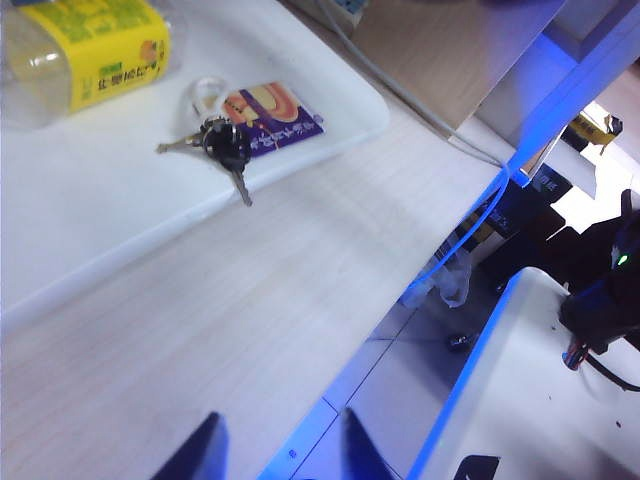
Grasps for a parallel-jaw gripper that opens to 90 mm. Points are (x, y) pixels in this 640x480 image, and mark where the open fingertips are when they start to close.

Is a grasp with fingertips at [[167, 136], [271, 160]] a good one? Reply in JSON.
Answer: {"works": true}

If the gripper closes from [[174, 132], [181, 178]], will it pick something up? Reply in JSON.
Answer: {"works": false, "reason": "misses"}

